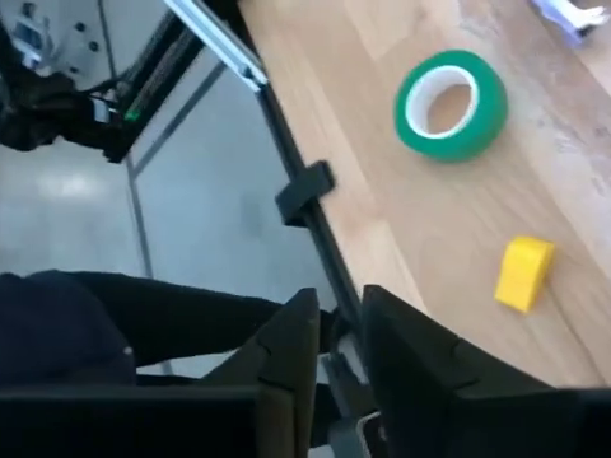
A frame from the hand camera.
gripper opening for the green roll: 7 cm.
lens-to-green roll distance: 24 cm.
